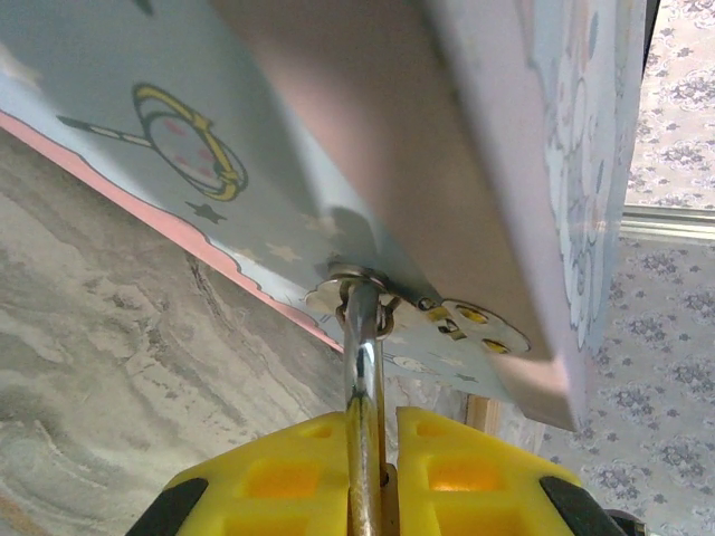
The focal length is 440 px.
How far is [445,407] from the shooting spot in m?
0.261

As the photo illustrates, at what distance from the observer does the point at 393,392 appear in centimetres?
20.3

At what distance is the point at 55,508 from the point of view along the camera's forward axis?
8.8 cm

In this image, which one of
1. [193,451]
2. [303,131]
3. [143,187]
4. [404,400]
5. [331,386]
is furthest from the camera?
[404,400]

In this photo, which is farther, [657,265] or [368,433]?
[657,265]

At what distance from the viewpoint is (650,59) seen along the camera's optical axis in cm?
51.0

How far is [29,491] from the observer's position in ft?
0.274

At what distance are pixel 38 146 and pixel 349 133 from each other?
0.060 m

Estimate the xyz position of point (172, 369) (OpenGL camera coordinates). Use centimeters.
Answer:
(-4.6, -2.4, -10.5)

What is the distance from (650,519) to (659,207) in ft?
1.547

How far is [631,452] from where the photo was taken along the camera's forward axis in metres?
0.604

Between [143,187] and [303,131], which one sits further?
[143,187]

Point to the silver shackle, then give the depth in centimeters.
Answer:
[362,347], 6.6 centimeters

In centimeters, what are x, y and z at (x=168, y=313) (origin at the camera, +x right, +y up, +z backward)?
(-4.5, -1.0, -10.2)

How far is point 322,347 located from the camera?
0.153 m

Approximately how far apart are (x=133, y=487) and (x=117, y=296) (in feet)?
0.152

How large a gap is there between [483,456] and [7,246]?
87mm

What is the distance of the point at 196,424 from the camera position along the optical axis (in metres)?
0.113
